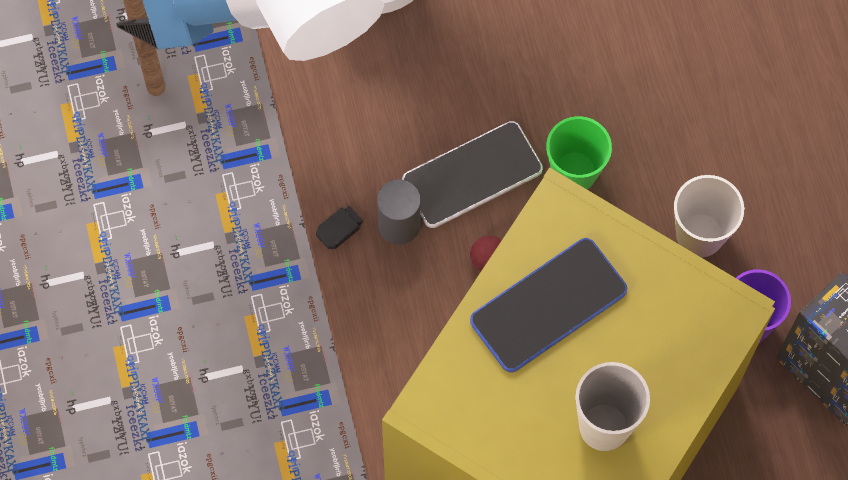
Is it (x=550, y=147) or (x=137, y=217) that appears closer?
(x=550, y=147)

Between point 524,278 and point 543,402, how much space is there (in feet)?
0.389

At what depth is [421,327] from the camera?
2.598 metres

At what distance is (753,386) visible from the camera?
2579 millimetres

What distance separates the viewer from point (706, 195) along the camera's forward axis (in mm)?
2597

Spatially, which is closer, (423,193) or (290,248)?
(423,193)

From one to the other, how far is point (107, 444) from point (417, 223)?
1060mm

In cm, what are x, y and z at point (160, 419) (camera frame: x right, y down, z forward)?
(-37.4, 25.5, 352.2)

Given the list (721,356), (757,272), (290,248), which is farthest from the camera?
(290,248)

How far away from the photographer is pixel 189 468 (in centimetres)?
349.9

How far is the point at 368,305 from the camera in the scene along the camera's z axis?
260.6 centimetres

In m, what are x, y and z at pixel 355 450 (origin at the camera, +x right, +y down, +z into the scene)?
(-0.097, 0.298, 3.508)

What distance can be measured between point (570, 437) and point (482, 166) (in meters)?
0.464

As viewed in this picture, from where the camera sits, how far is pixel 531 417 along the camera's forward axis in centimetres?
227.5

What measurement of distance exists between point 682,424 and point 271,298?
1387 millimetres

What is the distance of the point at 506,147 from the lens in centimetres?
265.4

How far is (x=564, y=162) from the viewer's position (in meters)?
2.654

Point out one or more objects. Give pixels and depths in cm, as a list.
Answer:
- cup [610,404]: 227.2 cm
